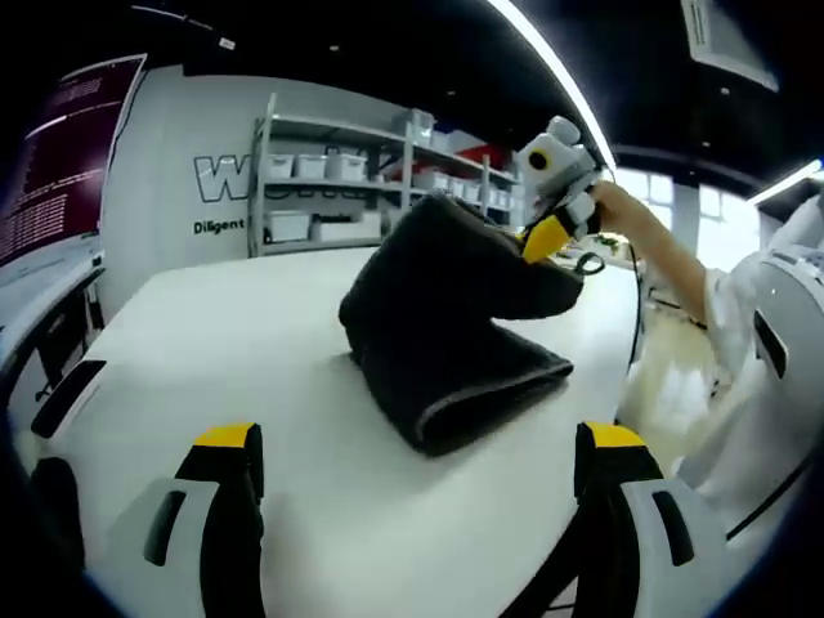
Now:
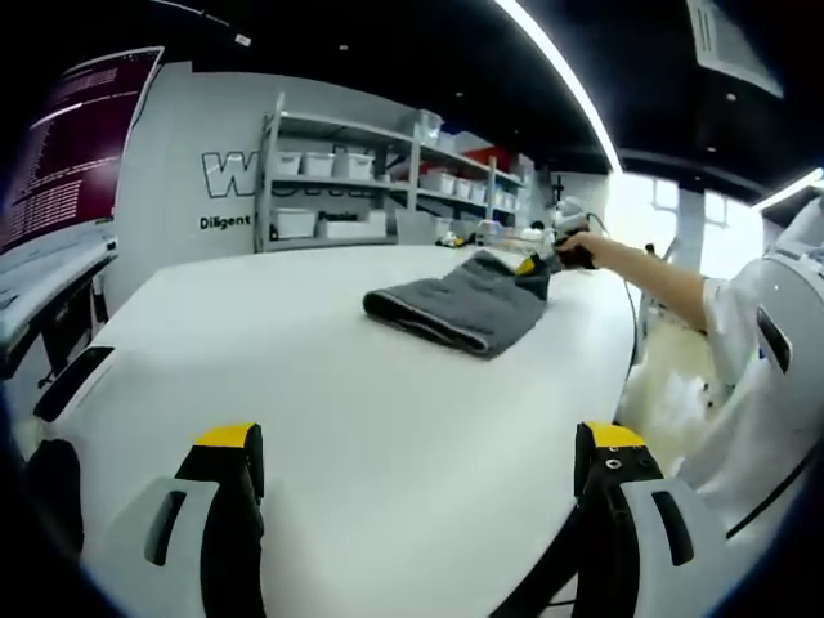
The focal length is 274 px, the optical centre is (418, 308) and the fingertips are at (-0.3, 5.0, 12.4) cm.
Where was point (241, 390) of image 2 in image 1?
[235, 402]
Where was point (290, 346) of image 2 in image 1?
[282, 357]
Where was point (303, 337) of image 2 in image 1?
[295, 347]
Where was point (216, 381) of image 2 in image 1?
[210, 394]
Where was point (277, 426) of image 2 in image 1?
[275, 436]
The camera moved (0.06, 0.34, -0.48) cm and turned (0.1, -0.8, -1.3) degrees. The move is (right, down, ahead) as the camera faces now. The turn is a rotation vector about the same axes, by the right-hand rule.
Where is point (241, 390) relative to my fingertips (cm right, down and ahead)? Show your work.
Same point in image 1: (235, 402)
Lens distortion: too large to triangulate
Depth ~ 18.4 cm
Right of the camera ~ -14.5 cm
Down from the camera ~ 6.7 cm
Offset = (right, down, depth) - fingertips = (-14.5, 6.7, 18.4) - (-0.3, 5.0, 12.4) = (-14.2, 1.7, 6.0) cm
Between the fingers? no
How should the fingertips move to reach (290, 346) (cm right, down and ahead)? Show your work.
Same point in image 1: (282, 357)
Lens distortion: small
Without the rotation = (282, 357) rotated by (-0.1, 0.8, 1.3) degrees = (286, 354)
Parallax in y = 354 - 346 = 8 px, too small to triangulate
Depth ~ 26.9 cm
Right of the camera ~ -13.7 cm
Down from the camera ~ 4.1 cm
Offset = (right, down, depth) - fingertips = (-13.7, 4.1, 26.9) - (-0.3, 5.0, 12.4) = (-13.4, -0.9, 14.5) cm
Between the fingers? no
